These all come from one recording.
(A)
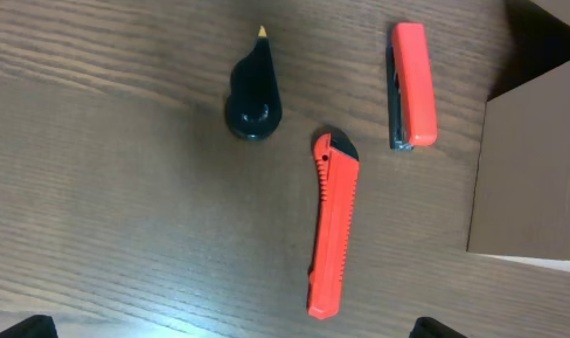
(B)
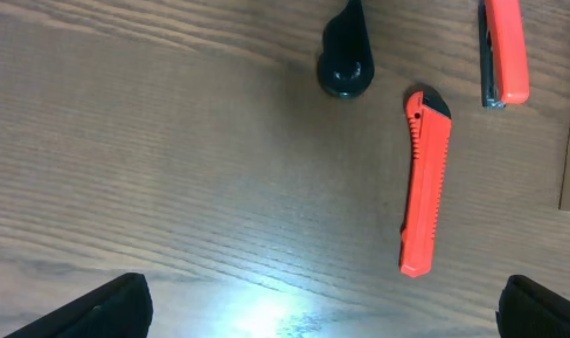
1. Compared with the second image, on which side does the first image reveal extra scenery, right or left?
right
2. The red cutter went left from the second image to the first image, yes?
yes
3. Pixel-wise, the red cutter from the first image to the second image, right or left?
right
